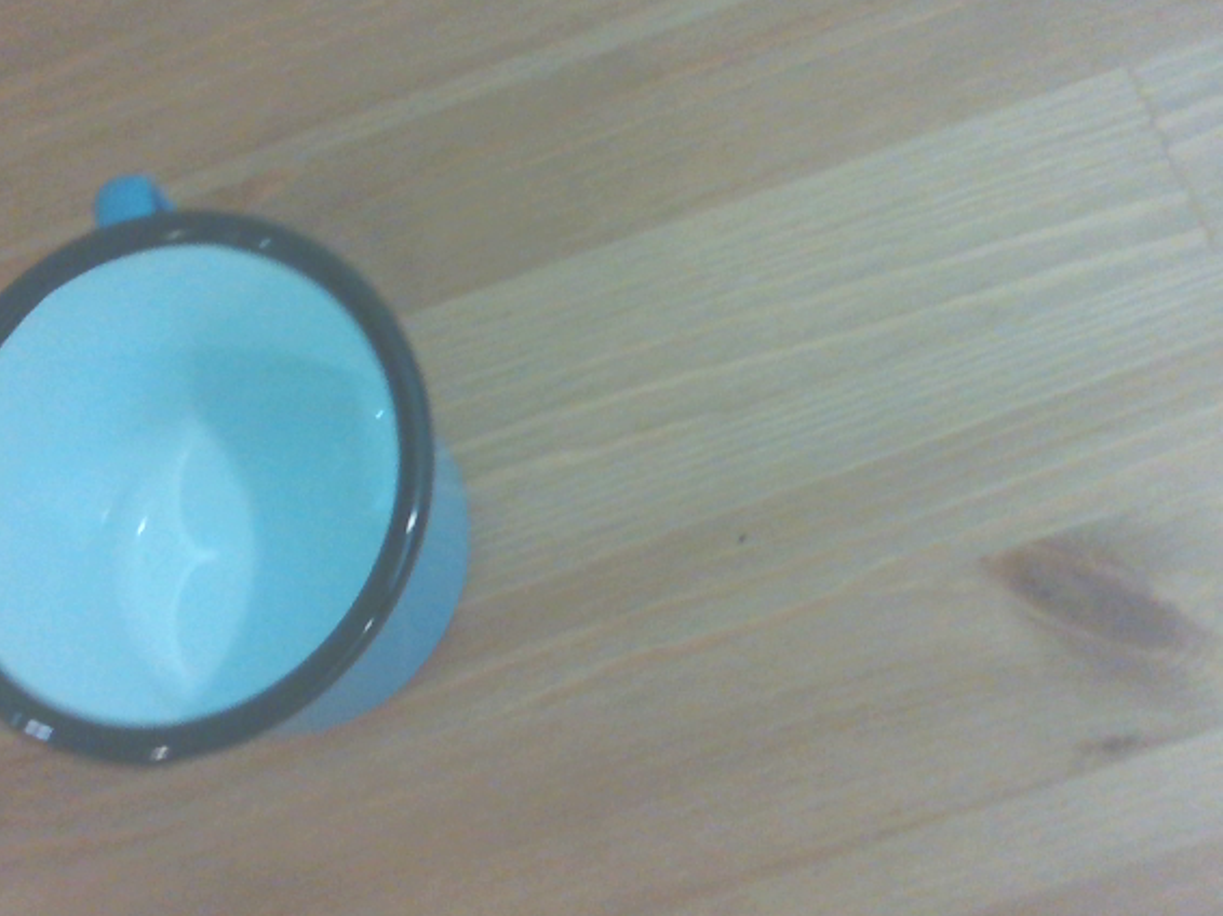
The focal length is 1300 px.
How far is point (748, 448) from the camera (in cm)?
29.1
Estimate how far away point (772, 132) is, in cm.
30.7
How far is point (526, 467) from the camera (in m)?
0.295
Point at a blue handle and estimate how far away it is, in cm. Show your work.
Location: (135, 195)
Opposite edges: (95, 205), (160, 190)
Size in the image = √((160 − 95)² + (205 − 190)²) = 67 px
Actual size ≈ 1.3 cm
Distance from the camera = focal length × actual size ÷ size in the image = 1300 × 1.3 ÷ 67 = 25.2 cm
